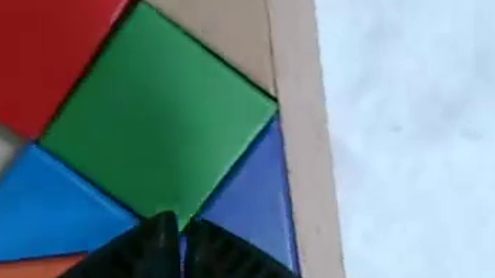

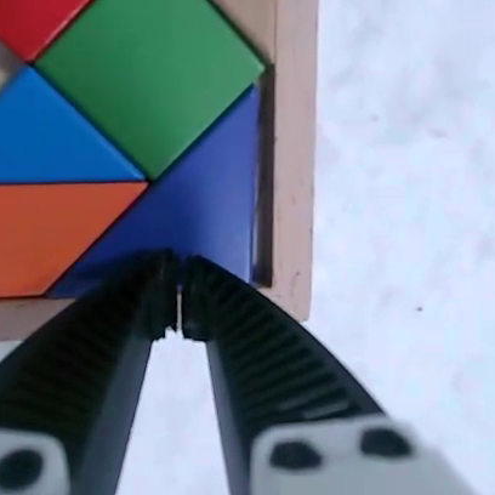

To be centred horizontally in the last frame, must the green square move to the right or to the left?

Right

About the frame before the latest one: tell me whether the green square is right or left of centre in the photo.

Left

